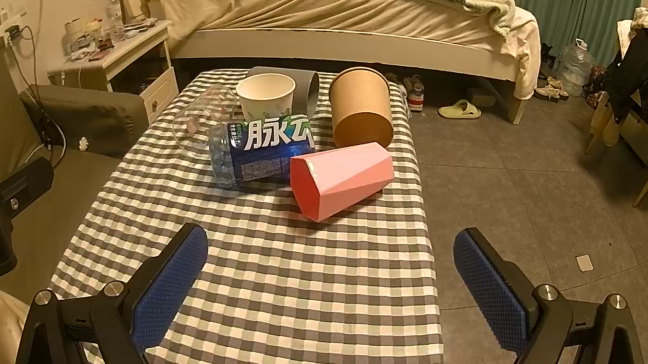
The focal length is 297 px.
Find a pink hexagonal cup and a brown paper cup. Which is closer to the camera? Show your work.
Pink hexagonal cup: pixel (342, 180), depth ≈ 27.2 cm
Brown paper cup: pixel (361, 107), depth ≈ 33.8 cm
Compare the depths: 27.2 < 33.8
Closer: pink hexagonal cup
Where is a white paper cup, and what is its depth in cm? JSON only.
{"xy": [267, 101], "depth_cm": 33.0}
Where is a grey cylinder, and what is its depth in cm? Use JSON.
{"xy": [304, 86], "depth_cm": 39.8}
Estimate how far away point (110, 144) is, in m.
0.645
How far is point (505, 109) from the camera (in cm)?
153.6
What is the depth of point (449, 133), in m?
1.326
